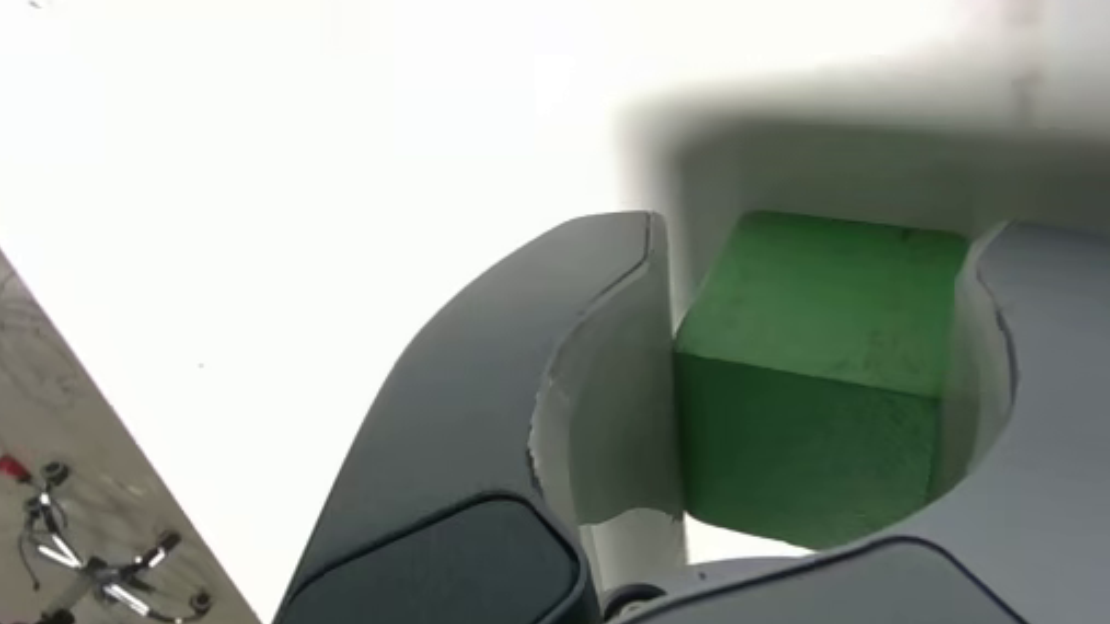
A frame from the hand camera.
longest extent of the matte green cube at (813, 338):
5.2cm
the matte green cube at (813, 338) aperture needed:
3.5cm
